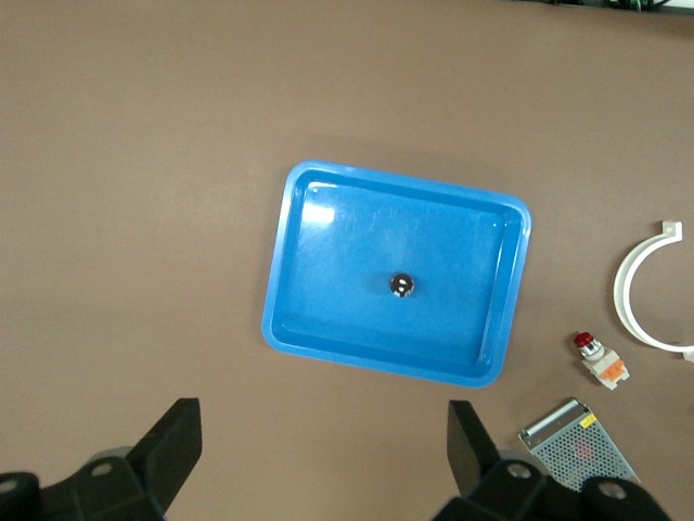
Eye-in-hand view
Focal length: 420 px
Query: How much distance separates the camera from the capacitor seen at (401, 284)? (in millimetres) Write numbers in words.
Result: Five hundred forty-five millimetres.
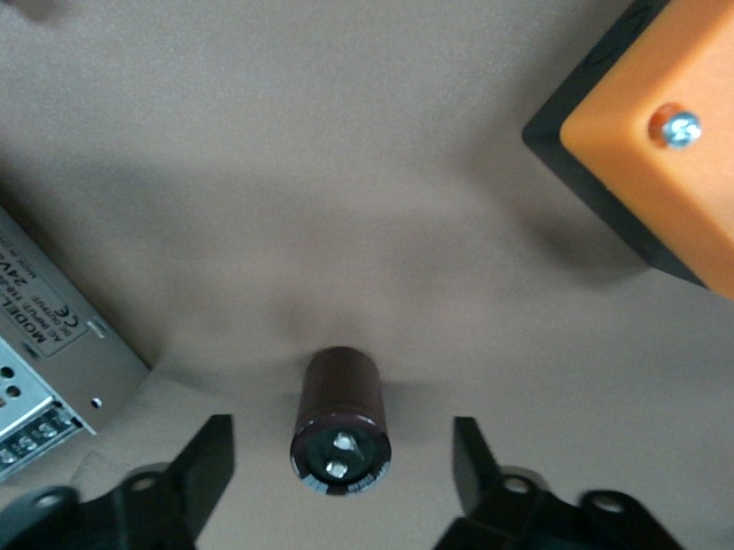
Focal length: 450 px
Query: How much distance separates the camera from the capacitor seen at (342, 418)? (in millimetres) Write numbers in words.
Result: One hundred twenty-five millimetres.
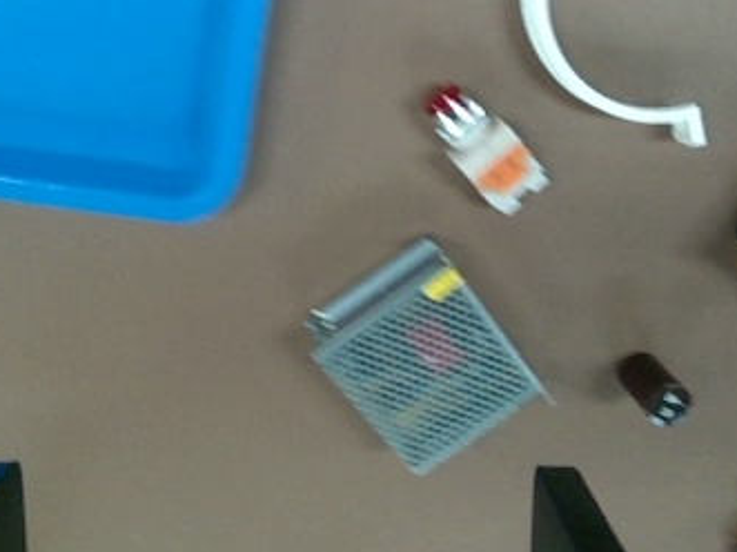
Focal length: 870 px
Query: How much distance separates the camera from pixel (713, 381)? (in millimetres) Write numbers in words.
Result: Six hundred sixteen millimetres.
